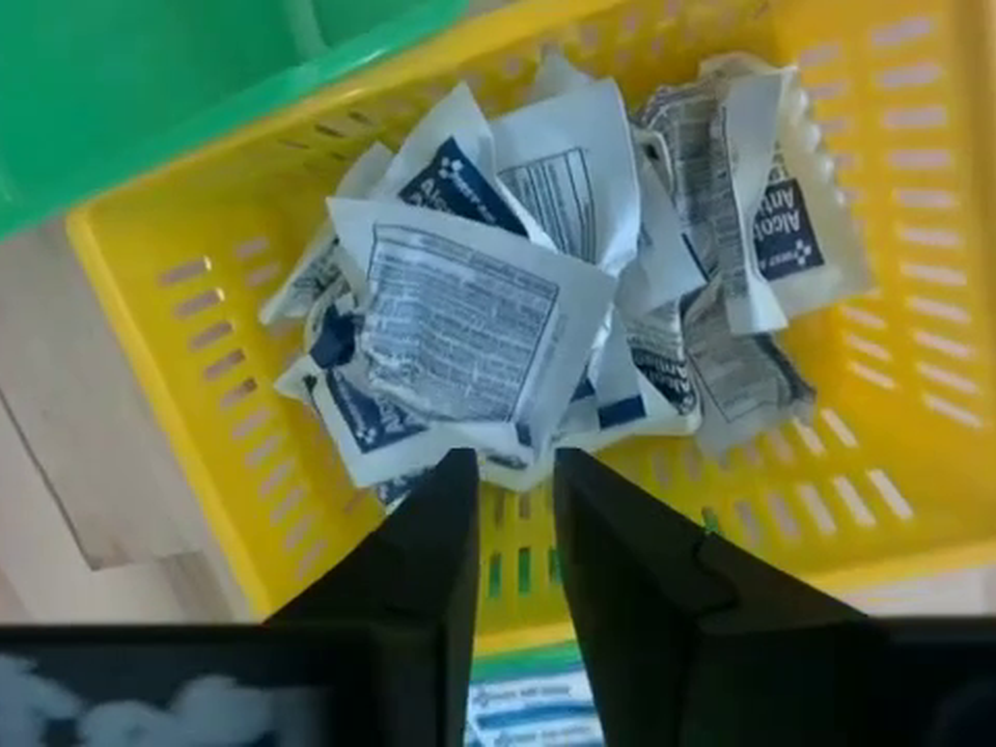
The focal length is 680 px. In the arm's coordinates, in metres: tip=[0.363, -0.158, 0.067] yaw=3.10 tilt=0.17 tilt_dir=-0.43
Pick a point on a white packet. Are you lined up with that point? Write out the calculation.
White packet: pixel (484, 310)
Where the gripper would land: (535, 445)
Offset right in the image ≈ -0.010 m
Offset up in the image ≈ 0.026 m
Image right, in the arm's axes = (cos(yaw), sin(yaw)) = (cos(3.10), sin(3.10)) = (-0.999, 0.042)
Image up, in the arm's axes = (-sin(yaw), cos(yaw)) = (-0.042, -0.999)
Move = offset right × image right + offset up × image up = -0.010 × (-0.999, 0.042) + 0.026 × (-0.042, -0.999) = (0.009, -0.026) m
Goal = tip + move = (0.363, -0.158) + (0.009, -0.026) = (0.372, -0.184) m
Length of the move = √(0.009² + (-0.026)²) = 0.028 m
Lined up (within 0.02 m)? 0.028 ≥ 0.02, so no
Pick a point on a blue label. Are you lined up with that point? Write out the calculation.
Blue label: pixel (789, 256)
Where the gripper would land: (535, 445)
Offset right in the image ≈ 0.049 m
Offset up in the image ≈ 0.032 m
Image right, in the arm's axes = (cos(yaw), sin(yaw)) = (cos(3.10), sin(3.10)) = (-0.999, 0.042)
Image up, in the arm's axes = (-sin(yaw), cos(yaw)) = (-0.042, -0.999)
Move = offset right × image right + offset up × image up = 0.049 × (-0.999, 0.042) + 0.032 × (-0.042, -0.999) = (-0.050, -0.030) m
Goal = tip + move = (0.363, -0.158) + (-0.050, -0.030) = (0.313, -0.188) m
Length of the move = √((-0.050)² + (-0.030)²) = 0.058 m
Lined up (within 0.02 m)? 0.058 ≥ 0.02, so no
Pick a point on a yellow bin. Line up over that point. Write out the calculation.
Yellow bin: pixel (880, 494)
Where the gripper would land: (535, 445)
Offset right in the image ≈ 0.071 m
Offset up in the image ≈ -0.015 m
Image right, in the arm's axes = (cos(yaw), sin(yaw)) = (cos(3.10), sin(3.10)) = (-0.999, 0.042)
Image up, in the arm's axes = (-sin(yaw), cos(yaw)) = (-0.042, -0.999)
Move = offset right × image right + offset up × image up = 0.071 × (-0.999, 0.042) + (-0.015) × (-0.042, -0.999) = (-0.070, 0.018) m
Goal = tip + move = (0.363, -0.158) + (-0.070, 0.018) = (0.293, -0.140) m
Length of the move = √((-0.070)² + 0.018²) = 0.072 m
Already lined up (within 0.02 m)? 0.072 ≥ 0.02, so no
